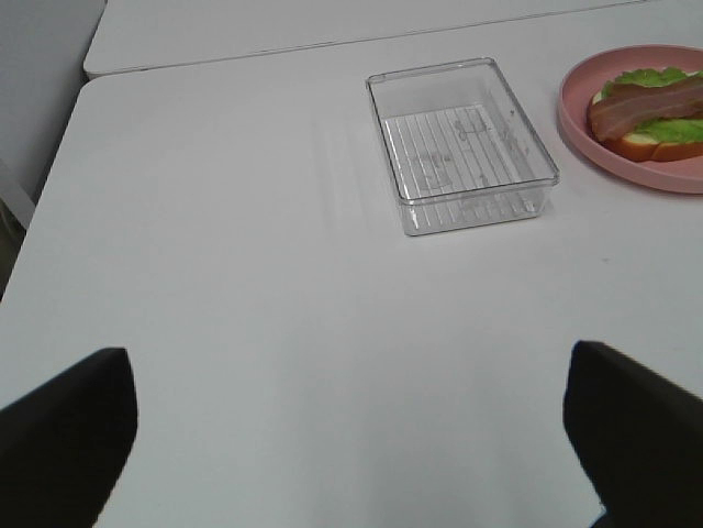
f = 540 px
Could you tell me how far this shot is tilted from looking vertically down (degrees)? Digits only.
39
